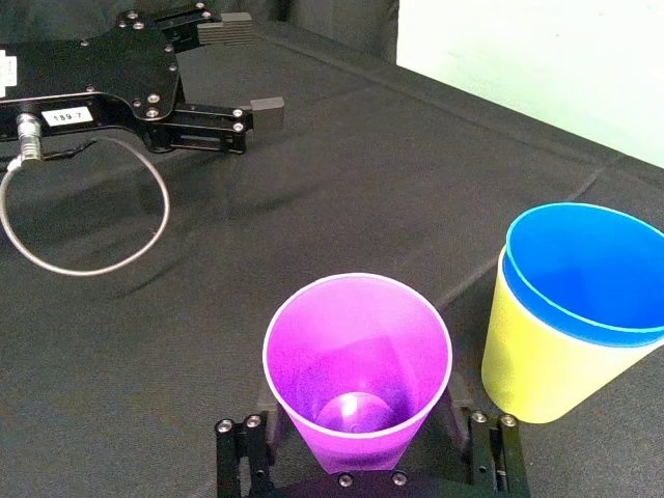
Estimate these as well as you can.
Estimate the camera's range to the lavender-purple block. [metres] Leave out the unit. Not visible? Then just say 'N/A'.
N/A

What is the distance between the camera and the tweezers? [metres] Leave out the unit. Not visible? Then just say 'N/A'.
N/A

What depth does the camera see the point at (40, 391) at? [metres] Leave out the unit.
0.220

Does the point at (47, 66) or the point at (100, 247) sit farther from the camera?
point at (100, 247)

